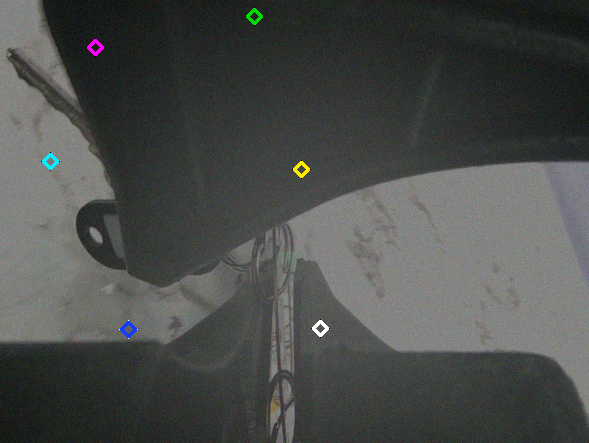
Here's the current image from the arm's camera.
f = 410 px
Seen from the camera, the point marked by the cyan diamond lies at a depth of twenty-six centimetres.
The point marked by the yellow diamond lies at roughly seven centimetres from the camera.
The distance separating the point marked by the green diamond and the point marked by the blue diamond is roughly twenty-four centimetres.
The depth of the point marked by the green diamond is six centimetres.
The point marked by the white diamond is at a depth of eight centimetres.
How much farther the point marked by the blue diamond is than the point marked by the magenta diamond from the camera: eighteen centimetres.
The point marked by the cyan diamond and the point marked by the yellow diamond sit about twenty-four centimetres from each other.
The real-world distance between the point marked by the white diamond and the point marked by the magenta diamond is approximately seven centimetres.
